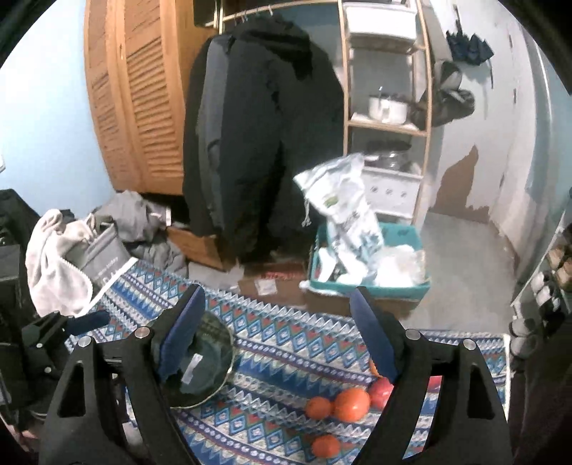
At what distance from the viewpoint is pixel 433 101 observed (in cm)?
51.0

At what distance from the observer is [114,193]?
108.3cm

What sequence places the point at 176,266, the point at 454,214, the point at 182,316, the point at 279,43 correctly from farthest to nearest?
the point at 454,214 > the point at 176,266 > the point at 279,43 > the point at 182,316

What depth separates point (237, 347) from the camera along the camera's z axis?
1.369 feet

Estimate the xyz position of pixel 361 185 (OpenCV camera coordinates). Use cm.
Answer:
(25.5, -13.7, 61.9)

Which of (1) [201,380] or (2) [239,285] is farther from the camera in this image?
(2) [239,285]

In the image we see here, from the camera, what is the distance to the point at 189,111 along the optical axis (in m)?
0.596

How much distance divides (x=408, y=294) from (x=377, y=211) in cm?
33.1

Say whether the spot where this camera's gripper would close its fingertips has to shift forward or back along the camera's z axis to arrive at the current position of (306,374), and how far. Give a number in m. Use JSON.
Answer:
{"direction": "forward", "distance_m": 0.224}

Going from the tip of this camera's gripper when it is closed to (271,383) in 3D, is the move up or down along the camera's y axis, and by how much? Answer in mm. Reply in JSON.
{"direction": "down", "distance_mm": 240}

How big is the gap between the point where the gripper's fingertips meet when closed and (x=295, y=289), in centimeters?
73.3

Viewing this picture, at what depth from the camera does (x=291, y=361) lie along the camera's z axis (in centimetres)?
37.1

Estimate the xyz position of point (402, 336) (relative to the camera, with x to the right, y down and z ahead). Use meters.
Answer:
(0.050, 0.041, 0.070)

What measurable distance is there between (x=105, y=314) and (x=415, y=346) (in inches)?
10.54

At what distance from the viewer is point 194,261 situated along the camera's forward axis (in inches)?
44.25

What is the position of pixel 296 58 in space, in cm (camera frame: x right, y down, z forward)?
(6.4, -55.0, 54.2)

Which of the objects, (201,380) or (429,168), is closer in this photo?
(201,380)

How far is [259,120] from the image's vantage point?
0.529 meters

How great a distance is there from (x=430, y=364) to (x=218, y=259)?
3.357 ft

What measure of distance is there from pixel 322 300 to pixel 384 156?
1.857 ft

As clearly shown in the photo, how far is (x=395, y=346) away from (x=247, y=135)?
0.570m

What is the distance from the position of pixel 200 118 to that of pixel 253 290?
65.1 cm

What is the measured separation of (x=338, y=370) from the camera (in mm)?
356

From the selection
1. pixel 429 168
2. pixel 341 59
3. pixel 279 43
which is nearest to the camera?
pixel 279 43

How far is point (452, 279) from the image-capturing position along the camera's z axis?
2.886 feet

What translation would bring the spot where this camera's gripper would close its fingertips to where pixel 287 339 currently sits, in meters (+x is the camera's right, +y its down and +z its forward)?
(0.021, 0.180, 0.276)

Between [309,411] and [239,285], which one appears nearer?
[309,411]
